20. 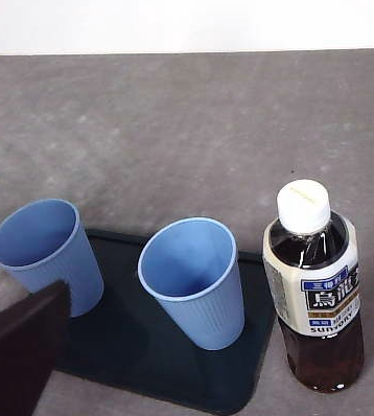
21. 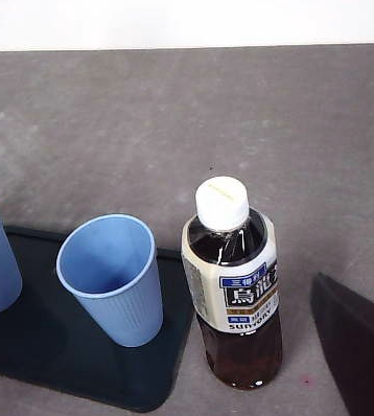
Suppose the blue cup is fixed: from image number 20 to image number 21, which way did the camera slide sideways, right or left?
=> Right
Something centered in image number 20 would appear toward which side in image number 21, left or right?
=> Left
